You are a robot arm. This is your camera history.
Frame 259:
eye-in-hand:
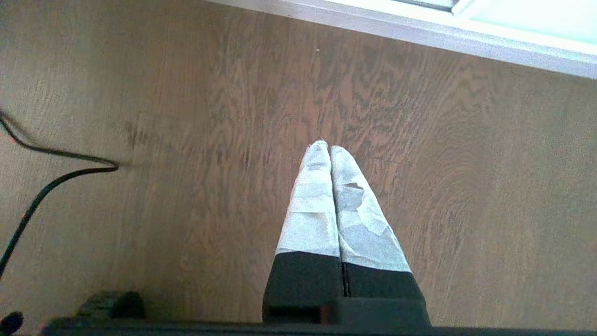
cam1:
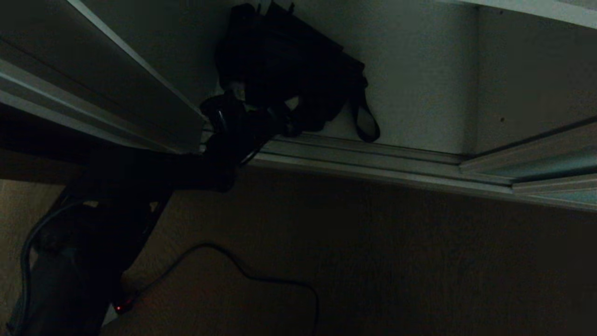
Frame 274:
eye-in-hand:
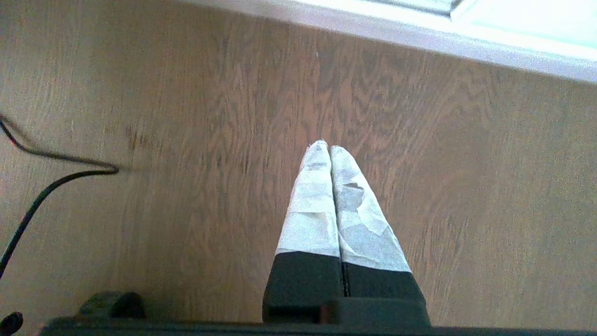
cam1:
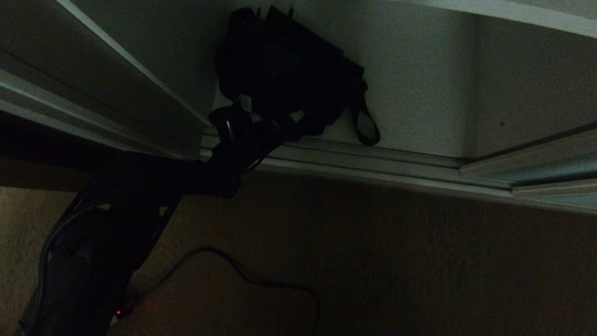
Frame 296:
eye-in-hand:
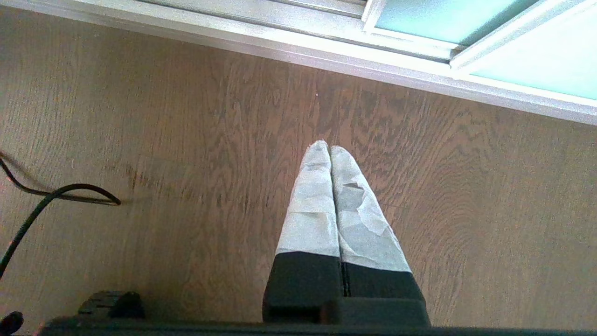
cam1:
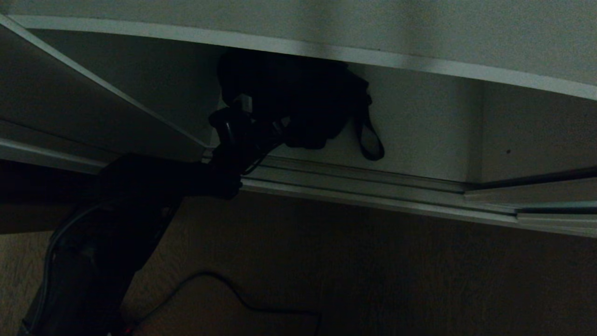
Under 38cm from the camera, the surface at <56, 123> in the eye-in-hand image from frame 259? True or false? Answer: False.
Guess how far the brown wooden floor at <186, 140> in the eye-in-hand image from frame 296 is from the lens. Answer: 54.5cm.
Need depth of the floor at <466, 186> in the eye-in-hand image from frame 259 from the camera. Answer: 55.3cm.
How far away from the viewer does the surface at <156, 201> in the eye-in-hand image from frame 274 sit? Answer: 55.8cm.
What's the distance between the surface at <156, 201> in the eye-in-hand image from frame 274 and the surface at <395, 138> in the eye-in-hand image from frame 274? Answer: 45.9cm.
